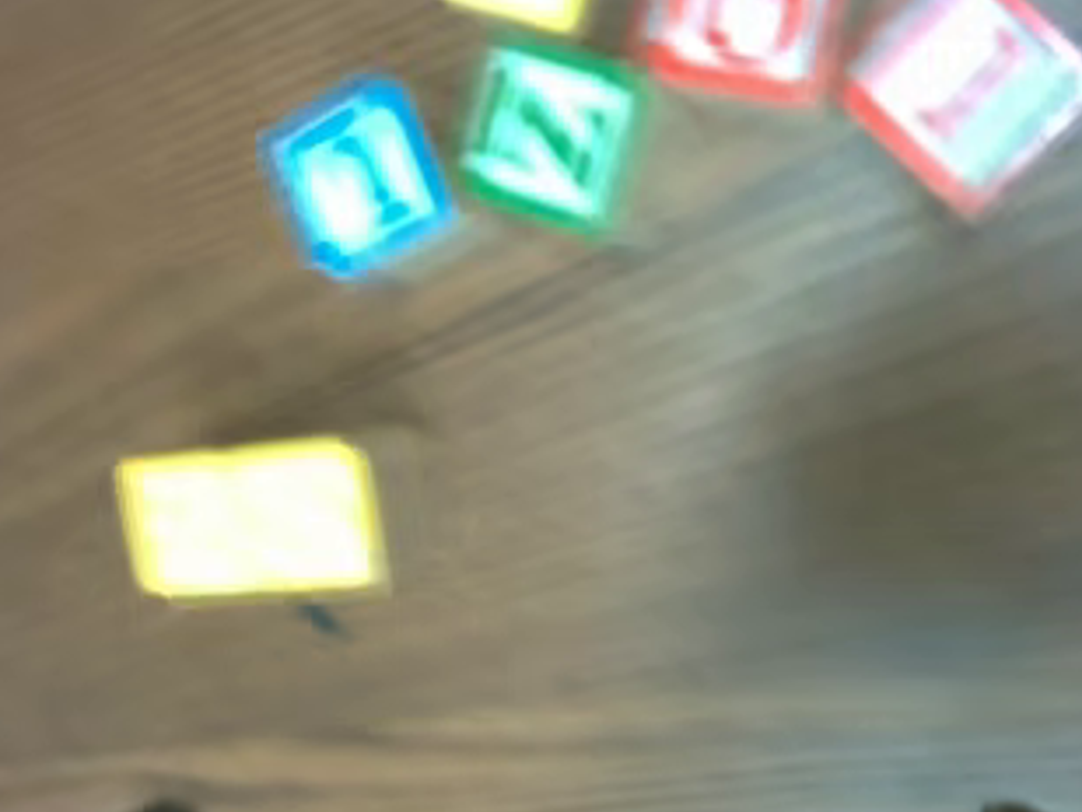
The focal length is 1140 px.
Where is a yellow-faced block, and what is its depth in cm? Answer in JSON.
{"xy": [253, 519], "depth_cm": 23.9}
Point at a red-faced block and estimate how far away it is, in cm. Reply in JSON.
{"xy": [744, 12], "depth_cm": 19.0}
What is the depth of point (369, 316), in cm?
25.8
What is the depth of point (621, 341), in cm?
23.7
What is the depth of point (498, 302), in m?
0.246
